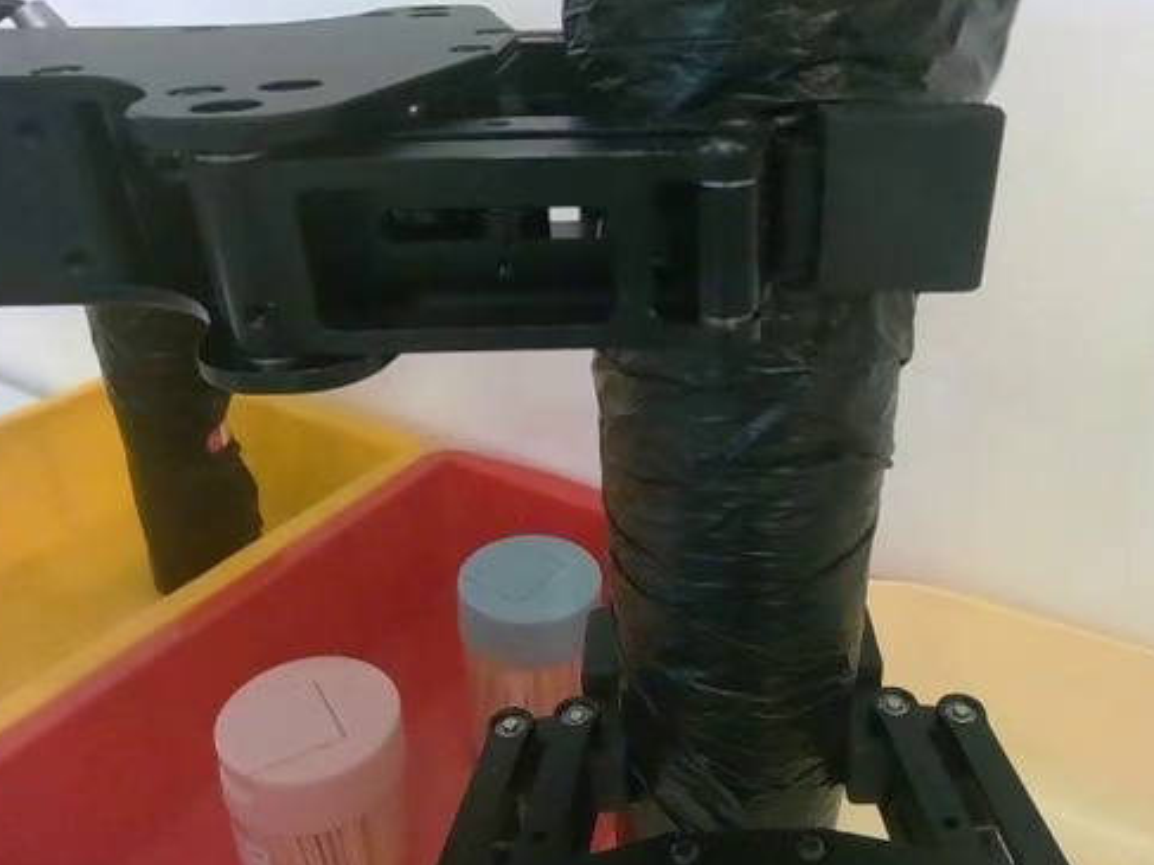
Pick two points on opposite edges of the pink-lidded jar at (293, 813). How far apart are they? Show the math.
Actual span: about 4.6 cm
Edges: (232, 821), (404, 800)
Span in pixels = sqrt((404 - 232)^2 + (821 - 800)^2) = 173 px
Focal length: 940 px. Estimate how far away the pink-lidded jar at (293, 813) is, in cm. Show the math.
Distance = focal length * actual span / span in pixels = 940 * 4.6 / 173 = 25.0 cm
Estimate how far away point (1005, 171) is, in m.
0.30
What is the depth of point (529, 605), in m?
0.31
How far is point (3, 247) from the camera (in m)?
0.10
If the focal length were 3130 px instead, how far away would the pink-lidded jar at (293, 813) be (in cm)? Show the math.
Distance = focal length * actual span / span in pixels = 3130 * 4.6 / 173 = 83.2 cm
